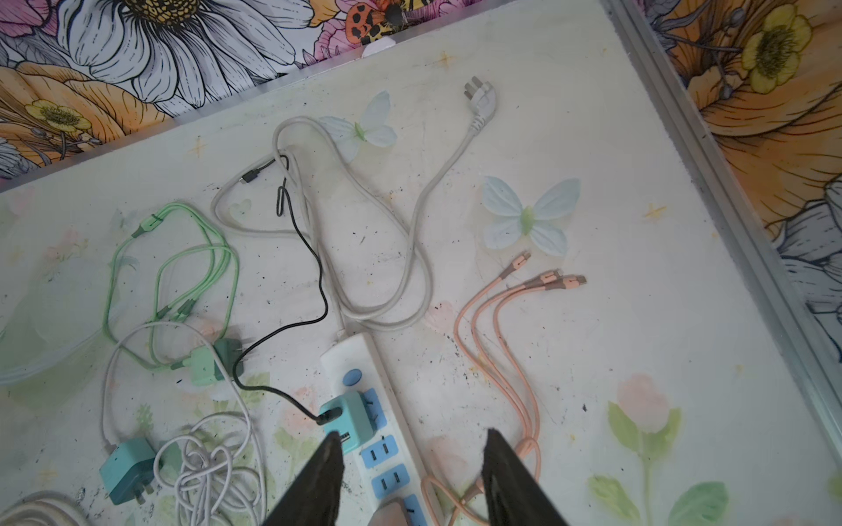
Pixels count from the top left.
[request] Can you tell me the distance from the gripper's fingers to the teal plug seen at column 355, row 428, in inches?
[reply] approx 6.4 inches
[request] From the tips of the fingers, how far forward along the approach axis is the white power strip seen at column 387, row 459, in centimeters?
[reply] Roughly 10.8 centimeters ahead of the tips.
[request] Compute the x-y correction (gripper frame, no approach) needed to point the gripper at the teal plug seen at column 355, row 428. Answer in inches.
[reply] To center the teal plug seen at column 355, row 428 on the tool axis, the gripper moves 1.7 inches to the left and 4.7 inches down.
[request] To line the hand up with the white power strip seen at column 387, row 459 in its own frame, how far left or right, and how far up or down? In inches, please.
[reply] It's 0.8 inches to the left and 6.6 inches down.
